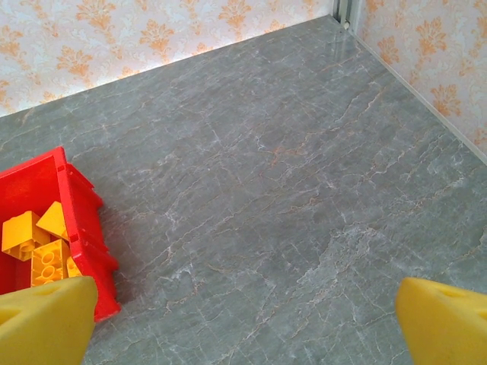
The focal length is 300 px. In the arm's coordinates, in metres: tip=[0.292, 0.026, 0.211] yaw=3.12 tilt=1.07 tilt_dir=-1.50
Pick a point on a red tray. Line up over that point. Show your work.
Red tray: at (42, 180)
Going straight down, the gripper lands at: (285, 350)
Offset right in the image ~ -0.252 m
Offset up in the image ~ 0.162 m
Image right, in the arm's axes = (cos(yaw), sin(yaw)) = (cos(3.12), sin(3.12)) = (-1.000, 0.022)
Image up, in the arm's axes = (-sin(yaw), cos(yaw)) = (-0.022, -1.000)
Move = offset right * image right + offset up * image up = -0.252 * (-1.000, 0.022) + 0.162 * (-0.022, -1.000) = (0.248, -0.168) m
Goal = tip + move = (0.292, 0.026) + (0.248, -0.168) = (0.540, -0.142) m
Distance to move = sqrt(0.248**2 + (-0.168)**2) = 0.300 m
Already lined up (within 0.02 m)? 0.300 >= 0.02, so no
